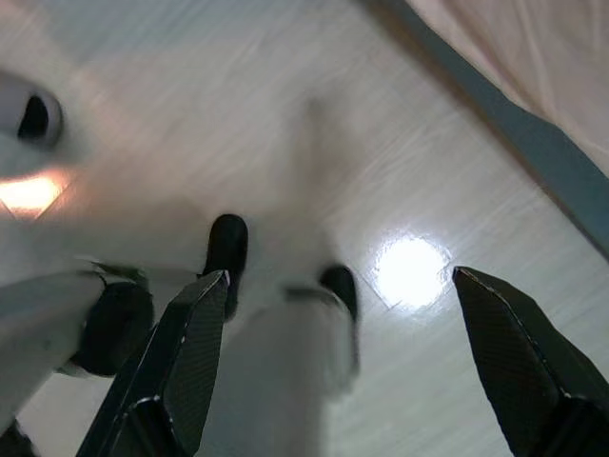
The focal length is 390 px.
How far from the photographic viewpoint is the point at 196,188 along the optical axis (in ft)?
2.181

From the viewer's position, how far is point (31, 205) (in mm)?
706

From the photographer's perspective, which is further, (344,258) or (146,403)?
(344,258)

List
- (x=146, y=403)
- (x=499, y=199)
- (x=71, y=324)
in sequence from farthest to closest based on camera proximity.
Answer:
1. (x=499, y=199)
2. (x=71, y=324)
3. (x=146, y=403)

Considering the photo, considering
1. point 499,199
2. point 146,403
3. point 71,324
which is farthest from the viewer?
point 499,199

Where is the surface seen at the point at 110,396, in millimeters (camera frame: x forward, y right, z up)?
(72, -36, -32)

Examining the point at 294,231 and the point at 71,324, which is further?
the point at 294,231

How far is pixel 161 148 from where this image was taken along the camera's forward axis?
676mm

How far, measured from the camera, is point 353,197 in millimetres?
638

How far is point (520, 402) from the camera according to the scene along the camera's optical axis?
7.7cm

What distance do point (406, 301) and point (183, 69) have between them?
549mm

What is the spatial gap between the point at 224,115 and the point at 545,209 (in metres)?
0.546

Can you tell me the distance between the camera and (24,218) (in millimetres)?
704

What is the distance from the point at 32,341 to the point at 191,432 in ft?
0.852

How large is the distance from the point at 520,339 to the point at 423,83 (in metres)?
0.608

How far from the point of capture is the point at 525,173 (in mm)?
612

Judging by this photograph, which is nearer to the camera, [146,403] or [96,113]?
[146,403]

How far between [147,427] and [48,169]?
781 mm

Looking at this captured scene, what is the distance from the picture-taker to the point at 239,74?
0.644 m

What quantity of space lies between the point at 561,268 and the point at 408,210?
0.830 feet

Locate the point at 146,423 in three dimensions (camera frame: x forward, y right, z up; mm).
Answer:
(67, -28, -35)

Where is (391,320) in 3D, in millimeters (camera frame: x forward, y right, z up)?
(661, 148, -166)

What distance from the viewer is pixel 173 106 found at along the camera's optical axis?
0.661 m
